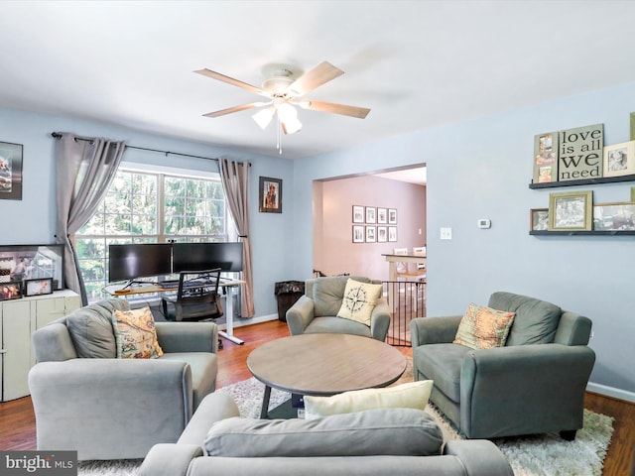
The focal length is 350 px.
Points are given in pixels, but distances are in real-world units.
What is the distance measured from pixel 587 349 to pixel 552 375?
279 mm

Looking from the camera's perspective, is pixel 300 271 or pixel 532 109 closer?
pixel 532 109

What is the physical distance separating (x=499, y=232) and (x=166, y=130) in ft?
12.4

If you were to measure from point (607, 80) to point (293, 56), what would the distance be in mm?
2456

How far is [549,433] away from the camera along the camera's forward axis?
2293mm

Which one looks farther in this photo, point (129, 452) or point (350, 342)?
point (350, 342)

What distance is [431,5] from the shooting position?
1797 mm

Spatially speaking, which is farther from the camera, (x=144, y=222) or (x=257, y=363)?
(x=144, y=222)

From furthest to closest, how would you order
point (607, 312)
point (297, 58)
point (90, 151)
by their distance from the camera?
1. point (90, 151)
2. point (607, 312)
3. point (297, 58)

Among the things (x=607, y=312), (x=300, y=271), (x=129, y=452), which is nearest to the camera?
(x=129, y=452)

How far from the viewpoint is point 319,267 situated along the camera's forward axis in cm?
554

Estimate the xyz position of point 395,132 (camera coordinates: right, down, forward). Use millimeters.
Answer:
(919, -1246, 4102)

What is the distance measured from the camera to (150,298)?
14.1 feet

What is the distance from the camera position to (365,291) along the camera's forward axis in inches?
144

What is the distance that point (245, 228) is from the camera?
16.3 feet

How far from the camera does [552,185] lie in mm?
3078

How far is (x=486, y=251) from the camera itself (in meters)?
3.54

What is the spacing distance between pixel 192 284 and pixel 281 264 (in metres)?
1.95

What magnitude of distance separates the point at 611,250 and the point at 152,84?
3.92m

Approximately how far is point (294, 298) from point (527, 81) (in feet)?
12.7

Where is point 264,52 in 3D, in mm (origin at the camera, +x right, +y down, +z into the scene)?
(-344, -1207, 2256)

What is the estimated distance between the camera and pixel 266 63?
241cm

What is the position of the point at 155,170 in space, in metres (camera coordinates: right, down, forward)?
(-1.99, -0.84, 4.27)
